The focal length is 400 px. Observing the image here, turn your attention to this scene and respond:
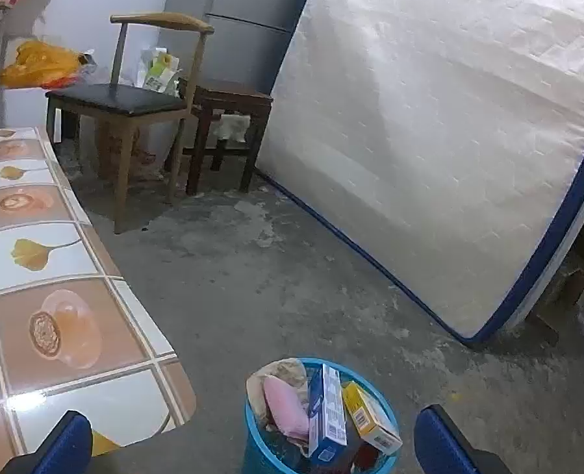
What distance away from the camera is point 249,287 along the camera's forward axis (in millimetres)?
1167

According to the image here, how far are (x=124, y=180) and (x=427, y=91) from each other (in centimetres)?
108.3

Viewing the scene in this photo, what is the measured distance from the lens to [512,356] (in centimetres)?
129.0

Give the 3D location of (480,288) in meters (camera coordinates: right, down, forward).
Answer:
(0.625, 0.148, 1.214)

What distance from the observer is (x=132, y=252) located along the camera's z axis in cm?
115.5

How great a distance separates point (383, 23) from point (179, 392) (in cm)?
165.1

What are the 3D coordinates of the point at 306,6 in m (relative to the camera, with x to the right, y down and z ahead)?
(0.100, -1.170, 1.779)

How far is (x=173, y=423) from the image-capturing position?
0.705 feet

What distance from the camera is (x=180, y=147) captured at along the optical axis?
55.49 inches

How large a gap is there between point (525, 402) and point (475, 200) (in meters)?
0.682

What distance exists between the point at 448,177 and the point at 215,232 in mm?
831

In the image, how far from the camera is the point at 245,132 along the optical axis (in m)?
1.603

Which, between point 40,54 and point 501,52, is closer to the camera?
point 501,52

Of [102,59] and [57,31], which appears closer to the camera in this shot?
[57,31]

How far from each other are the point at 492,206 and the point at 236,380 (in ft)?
3.103

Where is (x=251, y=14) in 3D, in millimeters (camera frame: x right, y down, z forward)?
(-171, -1150, 1820)

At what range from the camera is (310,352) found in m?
0.998

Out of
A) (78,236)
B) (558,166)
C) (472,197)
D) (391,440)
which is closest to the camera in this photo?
(78,236)

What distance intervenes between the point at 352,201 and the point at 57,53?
1.702 metres

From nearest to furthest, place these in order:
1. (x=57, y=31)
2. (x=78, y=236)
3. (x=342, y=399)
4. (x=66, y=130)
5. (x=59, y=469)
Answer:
(x=59, y=469)
(x=78, y=236)
(x=342, y=399)
(x=66, y=130)
(x=57, y=31)

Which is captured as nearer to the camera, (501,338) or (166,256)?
(166,256)

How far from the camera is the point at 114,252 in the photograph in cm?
112.7

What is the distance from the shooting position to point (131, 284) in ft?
3.369
